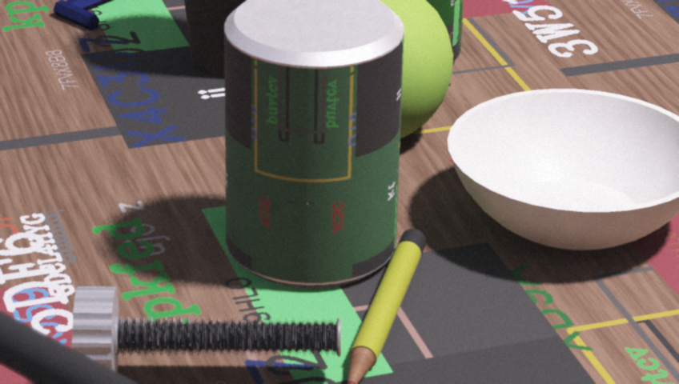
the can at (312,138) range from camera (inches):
33.2
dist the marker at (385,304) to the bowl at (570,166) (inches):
6.1
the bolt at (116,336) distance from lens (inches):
31.7
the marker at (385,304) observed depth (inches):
33.6
